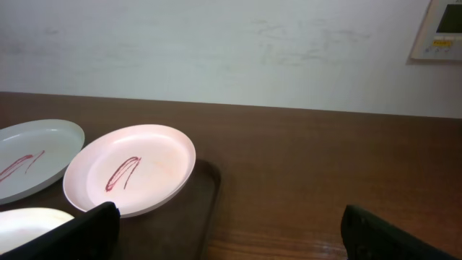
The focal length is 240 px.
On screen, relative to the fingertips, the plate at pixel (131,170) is higher.
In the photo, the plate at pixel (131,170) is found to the left of the gripper.
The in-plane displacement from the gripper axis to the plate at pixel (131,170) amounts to 6.1 in to the left and 5.5 in down.
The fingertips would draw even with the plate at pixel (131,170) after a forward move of 9.2 in.
